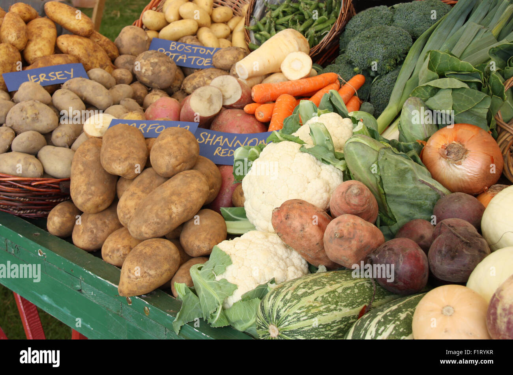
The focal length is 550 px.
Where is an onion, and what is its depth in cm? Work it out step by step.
Location: (463, 158)
Edges: (425, 146), (501, 171)
Apparent span = √((501 - 425)² + (171 - 146)²) = 80 px
Actual span ≈ 11.7 cm
Depth = focal length × actual span / apparent span = 550 × 11.7 / 80 = 80.4 cm
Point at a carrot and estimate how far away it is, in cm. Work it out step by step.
Location: (291, 87)
Edges: (251, 95), (337, 78)
Apparent span = √((337 - 251)² + (95 - 78)²) = 88 px
Actual span ≈ 19.3 cm
Depth = focal length × actual span / apparent span = 550 × 19.3 / 88 = 120.6 cm
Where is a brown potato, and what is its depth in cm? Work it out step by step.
Location: (169, 205)
Edges: (131, 234), (205, 178)
Apparent span = √((205 - 131)² + (234 - 178)²) = 93 px
Actual span ≈ 14.3 cm
Depth = focal length × actual span / apparent span = 550 × 14.3 / 93 = 84.6 cm
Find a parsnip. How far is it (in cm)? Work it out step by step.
Location: (271, 53)
Edges: (236, 70), (306, 38)
Apparent span = √((306 - 236)² + (70 - 38)²) = 77 px
Actual span ≈ 17.8 cm
Depth = focal length × actual span / apparent span = 550 × 17.8 / 77 = 127.1 cm
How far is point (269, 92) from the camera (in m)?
1.20
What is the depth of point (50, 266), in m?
0.94
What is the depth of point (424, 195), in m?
0.77
